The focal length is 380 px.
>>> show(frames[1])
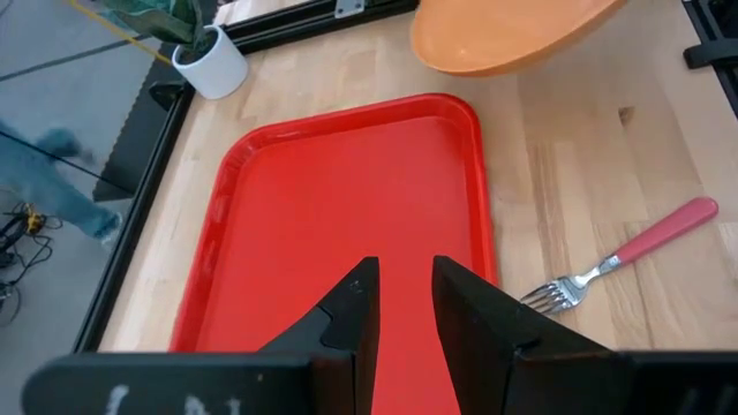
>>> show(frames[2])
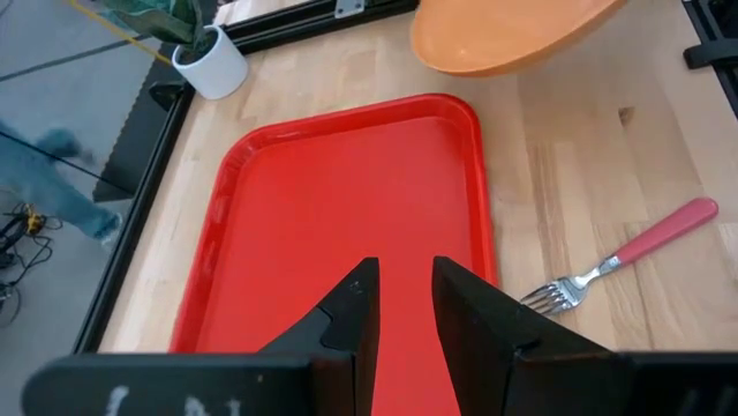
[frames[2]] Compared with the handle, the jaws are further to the left in the image.
